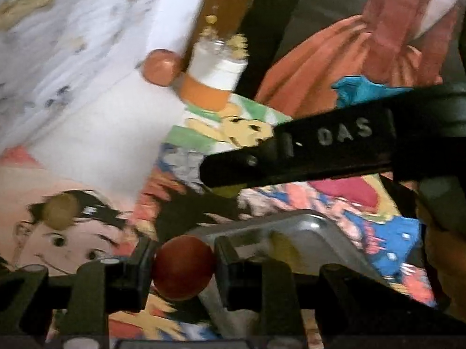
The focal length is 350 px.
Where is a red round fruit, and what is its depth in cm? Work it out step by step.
Location: (183, 267)
Opposite edges: (184, 235), (184, 300)
Size in the image = 300 - 235 = 65 px
Actual size ~ 2.7 cm
Distance = focal length * actual size / size in the image = 350 * 2.7 / 65 = 14.5 cm
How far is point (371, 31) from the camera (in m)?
0.69
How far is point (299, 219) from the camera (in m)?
0.36
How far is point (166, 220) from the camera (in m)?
0.31
